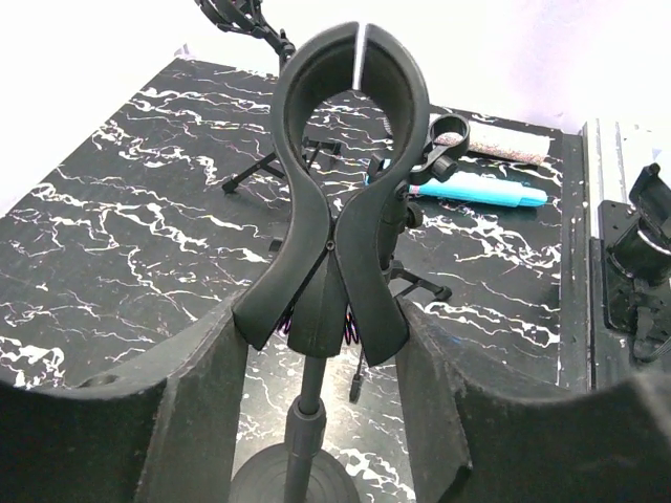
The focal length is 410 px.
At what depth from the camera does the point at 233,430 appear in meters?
0.12

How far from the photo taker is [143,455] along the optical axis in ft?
0.20

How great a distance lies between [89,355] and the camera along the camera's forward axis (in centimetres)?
42.6

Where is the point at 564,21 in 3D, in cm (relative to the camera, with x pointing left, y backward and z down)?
(-32.9, -56.3, -32.4)

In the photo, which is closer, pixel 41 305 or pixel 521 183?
pixel 41 305

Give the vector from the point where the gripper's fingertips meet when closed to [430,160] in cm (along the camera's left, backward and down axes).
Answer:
(-7.3, -13.5, -8.3)

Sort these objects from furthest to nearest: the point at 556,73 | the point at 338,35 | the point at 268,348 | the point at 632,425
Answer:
the point at 556,73
the point at 268,348
the point at 338,35
the point at 632,425

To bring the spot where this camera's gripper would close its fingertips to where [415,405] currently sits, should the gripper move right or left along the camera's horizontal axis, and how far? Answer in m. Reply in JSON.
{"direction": "right", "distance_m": 0.026}

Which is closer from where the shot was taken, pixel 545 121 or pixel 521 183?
pixel 521 183

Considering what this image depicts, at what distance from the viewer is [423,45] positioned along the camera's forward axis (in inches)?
25.27

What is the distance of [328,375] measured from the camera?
413 millimetres

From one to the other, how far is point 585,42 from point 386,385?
0.56 meters

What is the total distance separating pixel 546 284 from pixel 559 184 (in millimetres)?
180

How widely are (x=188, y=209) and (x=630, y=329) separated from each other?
0.55 m

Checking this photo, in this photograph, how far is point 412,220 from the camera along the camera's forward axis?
1.083ft

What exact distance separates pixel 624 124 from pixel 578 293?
35.9cm

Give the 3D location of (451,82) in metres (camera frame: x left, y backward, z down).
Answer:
(-0.202, -0.669, -0.283)

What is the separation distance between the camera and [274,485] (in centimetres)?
35.3

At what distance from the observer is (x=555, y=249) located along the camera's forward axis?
1.664 ft

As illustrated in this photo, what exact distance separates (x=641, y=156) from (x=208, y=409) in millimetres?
739

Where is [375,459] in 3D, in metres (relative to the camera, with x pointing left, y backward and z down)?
(-0.043, -0.368, 0.184)

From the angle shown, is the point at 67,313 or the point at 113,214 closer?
the point at 67,313

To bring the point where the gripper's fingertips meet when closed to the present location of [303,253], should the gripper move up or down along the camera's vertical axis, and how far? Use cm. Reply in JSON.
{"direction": "up", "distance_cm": 1.9}

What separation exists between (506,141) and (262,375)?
0.46m

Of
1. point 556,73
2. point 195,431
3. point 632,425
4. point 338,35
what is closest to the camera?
point 632,425

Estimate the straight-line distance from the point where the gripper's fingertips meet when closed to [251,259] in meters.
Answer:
0.36

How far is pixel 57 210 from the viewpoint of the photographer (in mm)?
548
